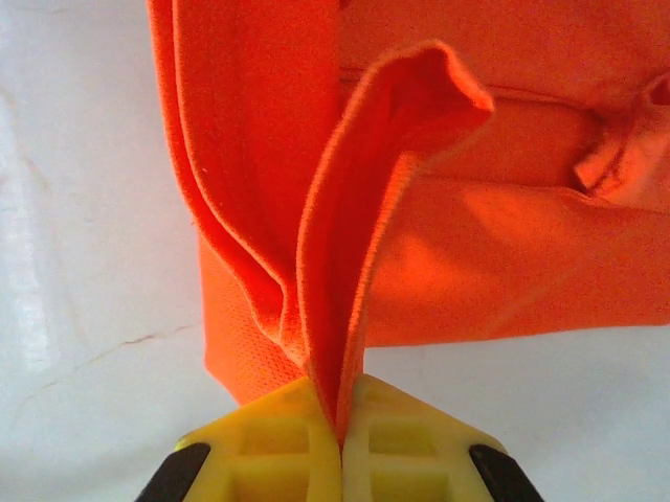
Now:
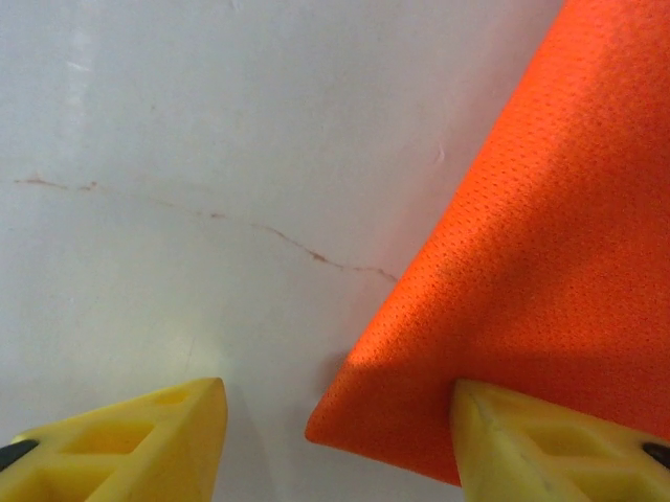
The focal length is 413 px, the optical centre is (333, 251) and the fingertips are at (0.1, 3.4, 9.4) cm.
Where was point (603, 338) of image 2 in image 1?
[407, 286]
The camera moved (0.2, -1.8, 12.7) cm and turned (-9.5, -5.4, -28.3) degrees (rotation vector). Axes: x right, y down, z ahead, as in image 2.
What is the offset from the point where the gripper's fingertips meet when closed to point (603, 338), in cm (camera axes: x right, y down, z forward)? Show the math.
In image 1: (407, 286)
Lens distortion: small
Without the rotation = (407, 286) rotated by (9.5, 5.4, 28.3) degrees = (436, 261)
Parallax in x = 436 − 603 = -167 px
Pixels from centre = 436 − 333 = 103 px
Depth = (focal length × move right − pixels from centre × move ahead) ÷ parallax = (413 × 0.2 − 103 × 12.7) ÷ (-167) = (82.6 − 1308.1) ÷ (-167) = -1225.5 ÷ (-167) = 7.3 cm
Right of the camera = (x − centre x) × depth ÷ focal length = (603 − 333) × 7.3 ÷ 413 = 4.8 cm
Down from the camera = (y − centre y) × depth ÷ focal length = (338 − 251) × 7.3 ÷ 413 = 1.5 cm
From the fingertips = (right, down, depth) − fingertips = (4.8, 1.5, 7.3) − (0.1, 3.4, 9.4) = (4.7, -1.9, -2.1) cm
Between the fingers? no
